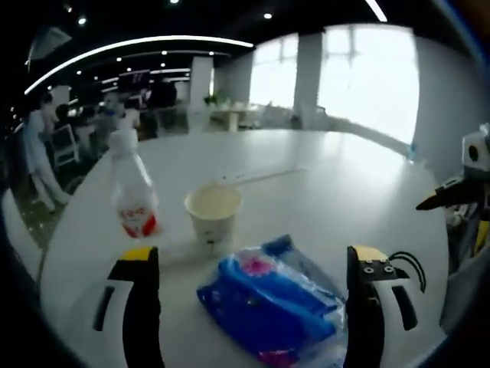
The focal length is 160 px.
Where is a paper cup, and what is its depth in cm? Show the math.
Position in the image: (211, 206)
Edge pixels: (192, 222), (240, 204)
Apparent size = sqrt((240 - 192)^2 + (222 - 204)^2) = 51 px
Actual size ≈ 6.1 cm
Depth = focal length * actual size / apparent size = 160 * 6.1 / 51 = 19.1 cm
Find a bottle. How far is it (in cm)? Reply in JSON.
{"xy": [135, 199], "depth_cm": 13.0}
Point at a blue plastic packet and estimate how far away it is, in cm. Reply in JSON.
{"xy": [268, 295], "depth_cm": 11.6}
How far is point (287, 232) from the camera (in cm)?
26.0
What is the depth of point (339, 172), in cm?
51.2
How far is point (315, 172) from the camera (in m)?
0.49
